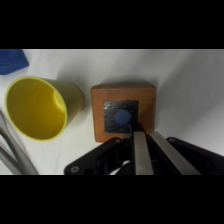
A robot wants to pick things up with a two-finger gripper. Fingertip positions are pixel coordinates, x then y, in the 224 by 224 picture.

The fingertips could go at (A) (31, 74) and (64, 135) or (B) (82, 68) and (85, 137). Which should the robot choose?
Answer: A

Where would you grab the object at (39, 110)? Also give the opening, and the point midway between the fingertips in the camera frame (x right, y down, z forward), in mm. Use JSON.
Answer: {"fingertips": [[34, 72], [62, 136]], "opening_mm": 90, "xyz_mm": [-85, -10, 162]}

